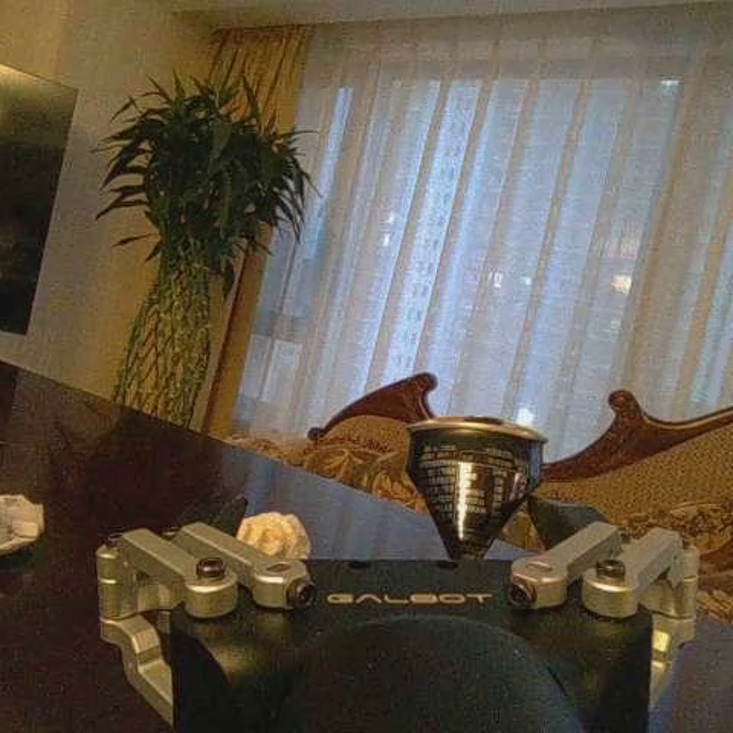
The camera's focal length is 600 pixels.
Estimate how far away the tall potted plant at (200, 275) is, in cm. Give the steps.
True span ≈ 106.5 cm
Edge pixels: (198, 396), (205, 85)
Span in the image = √((205 - 198)² + (396 - 85)²) = 311 px
Distance from the camera = focal length · true span / span in the image = 600 · 106.5 / 311 = 205.5 cm
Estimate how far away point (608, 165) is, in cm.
221.2
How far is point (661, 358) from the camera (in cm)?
208.9
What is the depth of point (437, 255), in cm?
249.8
